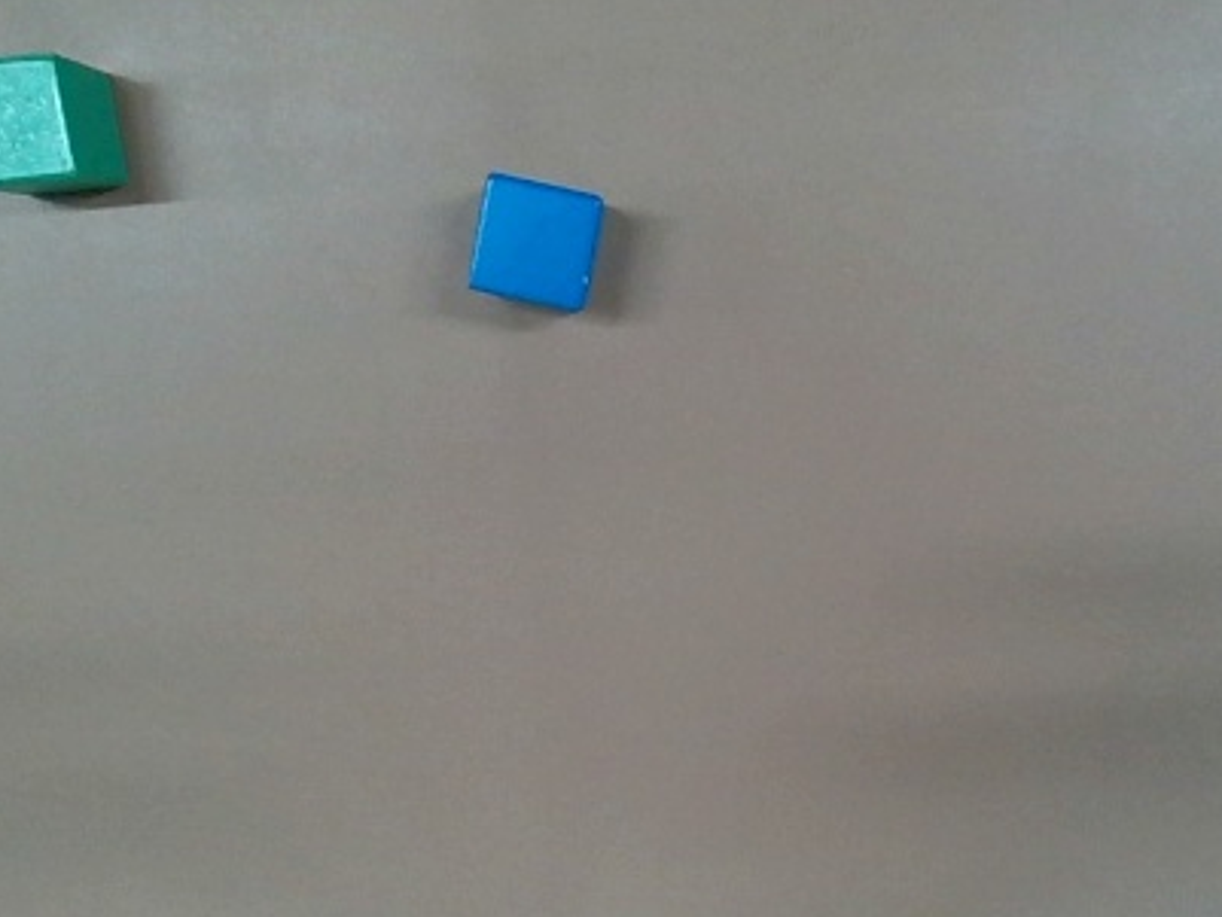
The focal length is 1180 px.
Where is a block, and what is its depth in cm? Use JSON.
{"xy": [38, 129], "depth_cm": 48.7}
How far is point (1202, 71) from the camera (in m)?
0.531
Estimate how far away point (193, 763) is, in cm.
60.4
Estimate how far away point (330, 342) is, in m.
0.556
